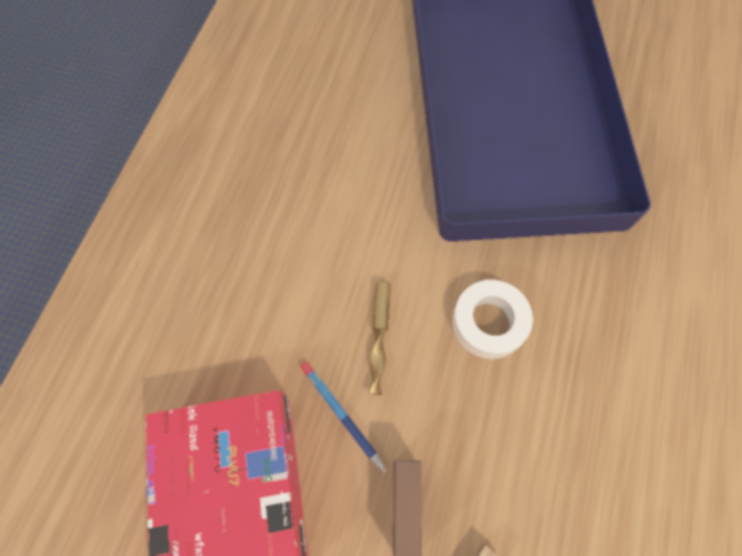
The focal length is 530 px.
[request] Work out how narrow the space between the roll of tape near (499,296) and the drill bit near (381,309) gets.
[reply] approximately 5 cm
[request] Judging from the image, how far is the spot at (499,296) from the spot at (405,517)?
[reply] approximately 17 cm
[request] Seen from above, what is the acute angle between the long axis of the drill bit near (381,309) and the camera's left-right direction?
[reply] approximately 86 deg
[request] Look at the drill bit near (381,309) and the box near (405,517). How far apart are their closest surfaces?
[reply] approximately 5 cm
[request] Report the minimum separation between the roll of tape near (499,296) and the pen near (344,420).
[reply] approximately 10 cm
